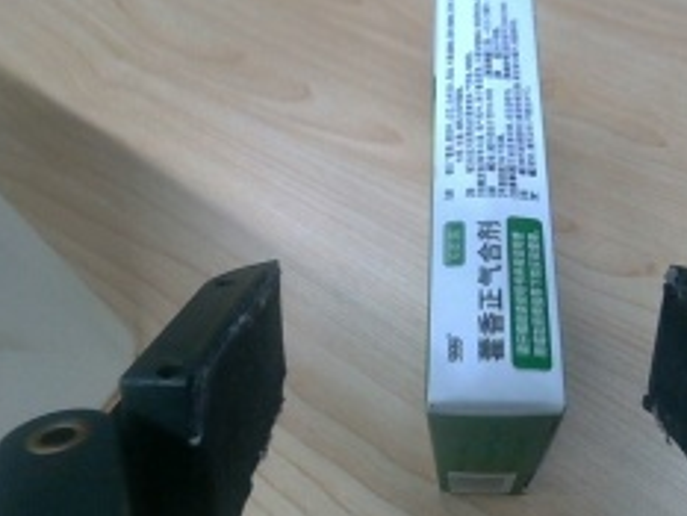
(1) the depth at the narrow white-and-green cardboard box located at <493, 222> (m)? A rough figure will do. Return JSON.
Solution: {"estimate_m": 0.14}
(2) Can you tell me which is farther away, the spot at pixel <396, 505> or the spot at pixel <201, 408>? Return JSON.
Solution: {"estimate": "spot at pixel <396, 505>"}
(3) Find the depth of the spot at pixel <647, 319>. Use m. A rough figure will do. Return JSON.
Solution: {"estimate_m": 0.22}
(4) What's the z-distance of the spot at pixel <493, 437> from the camera (m)? A rough figure will do. Return JSON.
Solution: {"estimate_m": 0.14}
(5) How far away does the spot at pixel <378, 151> sit from the point where this was shot (m)? A rough figure will do. Return JSON.
Solution: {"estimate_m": 0.27}
(6) For this image, determine the depth of the spot at pixel <520, 370>. Use m. A rough figure will do. Return JSON.
Solution: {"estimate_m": 0.12}
(7) Estimate the camera's range to the spot at pixel <116, 157>. Use m. A rough figure will do. Return JSON.
Solution: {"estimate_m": 0.29}
(8) How far are the spot at pixel <647, 319> and the narrow white-and-green cardboard box located at <493, 222> from each other (m)? A rough figure will do. Return JSON.
Solution: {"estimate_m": 0.11}
